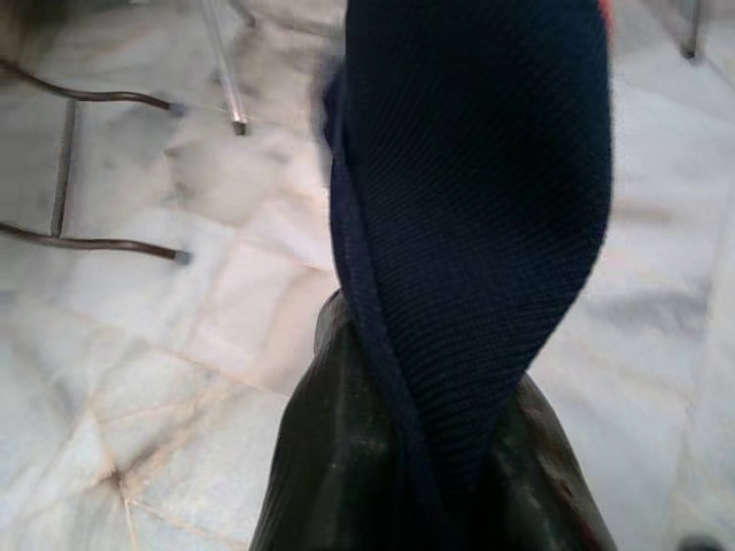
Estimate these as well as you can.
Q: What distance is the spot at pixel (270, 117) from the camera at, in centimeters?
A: Depth: 110.7 cm.
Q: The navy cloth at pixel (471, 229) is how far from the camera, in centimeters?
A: Roughly 6.1 cm from the viewpoint.
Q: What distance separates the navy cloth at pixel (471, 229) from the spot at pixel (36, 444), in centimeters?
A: Just about 98.0 cm.
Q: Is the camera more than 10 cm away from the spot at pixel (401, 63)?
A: no
